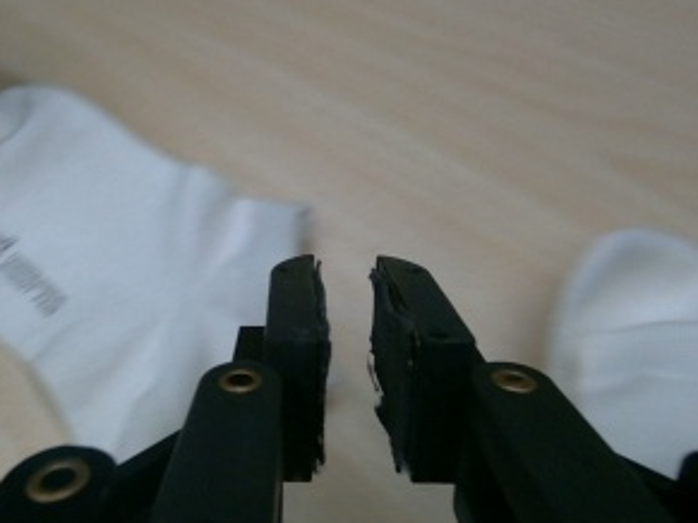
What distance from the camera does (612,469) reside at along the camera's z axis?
0.055 m

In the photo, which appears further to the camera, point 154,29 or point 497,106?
point 154,29

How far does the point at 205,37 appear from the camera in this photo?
0.223 meters

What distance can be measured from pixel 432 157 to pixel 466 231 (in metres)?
0.033

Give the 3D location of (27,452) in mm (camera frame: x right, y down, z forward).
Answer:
(-86, 51, 130)

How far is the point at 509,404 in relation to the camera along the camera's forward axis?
6.6 centimetres

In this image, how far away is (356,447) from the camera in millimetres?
134

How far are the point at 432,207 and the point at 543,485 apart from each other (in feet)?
0.424

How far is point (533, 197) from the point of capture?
0.178 meters

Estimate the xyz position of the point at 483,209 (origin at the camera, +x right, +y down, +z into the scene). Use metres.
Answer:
(0.043, -0.017, 0.175)

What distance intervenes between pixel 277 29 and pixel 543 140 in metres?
0.120

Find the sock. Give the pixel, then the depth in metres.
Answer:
(89, 248), 0.163 metres

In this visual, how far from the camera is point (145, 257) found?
0.532ft

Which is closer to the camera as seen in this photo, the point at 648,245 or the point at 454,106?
the point at 648,245

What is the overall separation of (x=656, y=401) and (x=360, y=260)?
8.3cm

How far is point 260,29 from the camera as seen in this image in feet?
0.739

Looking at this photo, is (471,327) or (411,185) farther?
(411,185)

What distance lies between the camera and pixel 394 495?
12.9cm
